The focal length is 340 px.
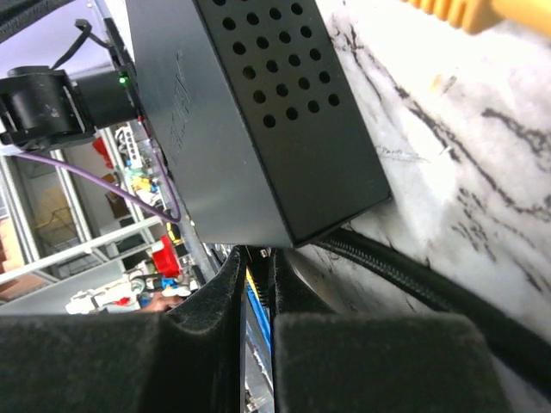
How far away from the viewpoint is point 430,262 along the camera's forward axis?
7.0 cm

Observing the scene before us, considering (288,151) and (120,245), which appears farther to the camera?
(120,245)

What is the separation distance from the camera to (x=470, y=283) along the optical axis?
0.203 feet

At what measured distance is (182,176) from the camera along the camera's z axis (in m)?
0.17

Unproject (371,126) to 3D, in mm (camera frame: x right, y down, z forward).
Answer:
(19, -17, 70)

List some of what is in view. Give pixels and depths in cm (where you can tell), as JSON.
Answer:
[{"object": "switch", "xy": [258, 112], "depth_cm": 6.4}, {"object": "black braided cable", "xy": [413, 284]}, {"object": "thin blue strip", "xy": [258, 313]}]

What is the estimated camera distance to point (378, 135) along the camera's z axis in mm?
69

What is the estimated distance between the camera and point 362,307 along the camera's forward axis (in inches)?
4.15

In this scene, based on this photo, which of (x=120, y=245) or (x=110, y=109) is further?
(x=120, y=245)

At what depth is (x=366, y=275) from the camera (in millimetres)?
95

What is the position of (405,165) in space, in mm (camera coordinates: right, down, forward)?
(25, -8, 65)

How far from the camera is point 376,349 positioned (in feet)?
0.10

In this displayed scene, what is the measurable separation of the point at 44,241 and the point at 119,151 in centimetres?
72.6

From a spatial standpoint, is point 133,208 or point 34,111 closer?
point 34,111

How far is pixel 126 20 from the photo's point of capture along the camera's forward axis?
1.020ft

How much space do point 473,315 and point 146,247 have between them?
2.53 m

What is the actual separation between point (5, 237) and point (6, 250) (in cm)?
8.7

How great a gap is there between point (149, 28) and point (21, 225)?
2.42 meters
